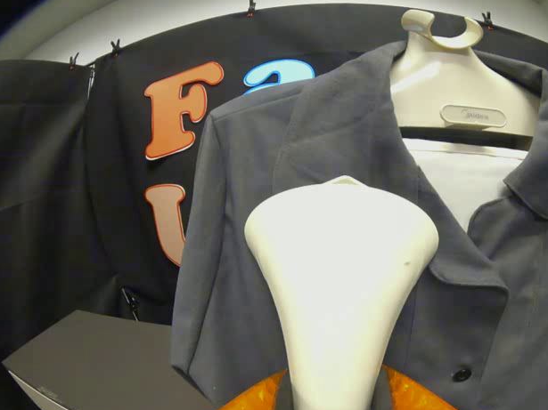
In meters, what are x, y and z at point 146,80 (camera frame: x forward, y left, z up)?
(0.809, 0.453, 0.494)

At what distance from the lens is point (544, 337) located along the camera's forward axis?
0.12m

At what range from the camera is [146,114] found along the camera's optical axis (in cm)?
81.5

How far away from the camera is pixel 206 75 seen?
2.549ft

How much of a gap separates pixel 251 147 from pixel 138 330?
56.5cm

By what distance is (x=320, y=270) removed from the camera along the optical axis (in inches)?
4.66

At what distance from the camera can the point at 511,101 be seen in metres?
0.16

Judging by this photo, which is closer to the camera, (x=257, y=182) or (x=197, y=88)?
(x=257, y=182)

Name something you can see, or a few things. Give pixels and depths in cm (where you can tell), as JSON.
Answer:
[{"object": "garment steamer", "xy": [339, 295], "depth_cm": 11.2}, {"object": "grey shirt", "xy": [521, 277], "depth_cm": 14.3}, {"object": "pale hanger", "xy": [454, 91]}]

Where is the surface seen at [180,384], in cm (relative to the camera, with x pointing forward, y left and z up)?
(38.4, 18.5, -34.0)

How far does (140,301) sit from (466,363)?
107.9 cm

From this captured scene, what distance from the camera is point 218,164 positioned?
20.1cm

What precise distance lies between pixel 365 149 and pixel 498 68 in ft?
0.58

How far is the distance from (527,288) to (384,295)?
142 millimetres

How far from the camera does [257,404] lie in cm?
8.9

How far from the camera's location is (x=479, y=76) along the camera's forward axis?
6.85 inches

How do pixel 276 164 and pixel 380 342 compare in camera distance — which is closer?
pixel 380 342
